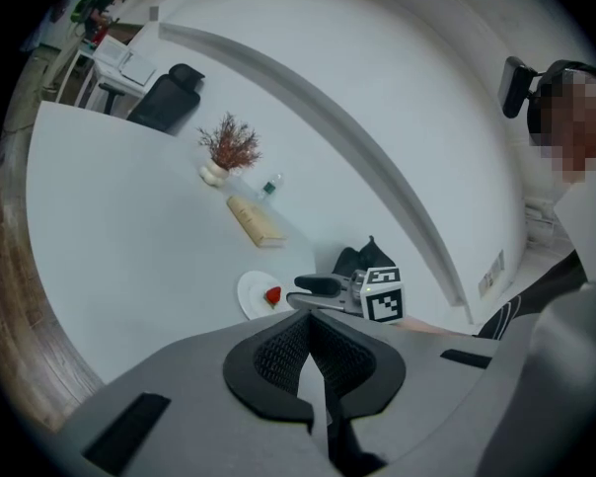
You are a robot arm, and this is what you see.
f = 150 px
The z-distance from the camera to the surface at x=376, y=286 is 18.5cm.
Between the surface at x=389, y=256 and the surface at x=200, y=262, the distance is 115.2cm.
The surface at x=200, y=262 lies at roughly 24.4cm from the camera.
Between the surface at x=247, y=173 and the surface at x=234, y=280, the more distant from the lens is the surface at x=247, y=173.
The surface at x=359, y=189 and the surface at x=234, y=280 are 91.1cm apart.
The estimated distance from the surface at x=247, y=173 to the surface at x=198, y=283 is 87.9cm.
